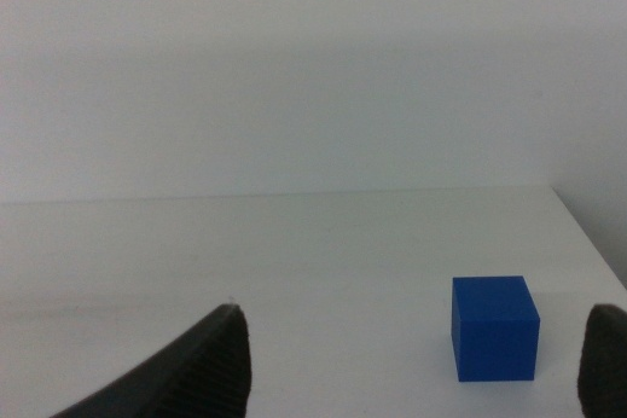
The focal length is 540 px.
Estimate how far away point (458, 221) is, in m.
0.583
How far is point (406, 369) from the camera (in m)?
0.378
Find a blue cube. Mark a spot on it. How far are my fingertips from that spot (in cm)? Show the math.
Where the fingertips would meet: at (412, 350), depth: about 11.9 cm
Blue cube: at (494, 327), depth: about 33.9 cm
Ahead = object depth - fingertip depth = 33.9 - 11.9 = 22.0 cm
Right of the fingertips: about 6.5 cm
Down from the fingertips: about 4.5 cm
Straight-line distance = sqrt(ahead^2 + right^2 + down^2) = sqrt(22.0^2 + 6.5^2 + 4.5^2) = 23.4 cm
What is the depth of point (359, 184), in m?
0.657
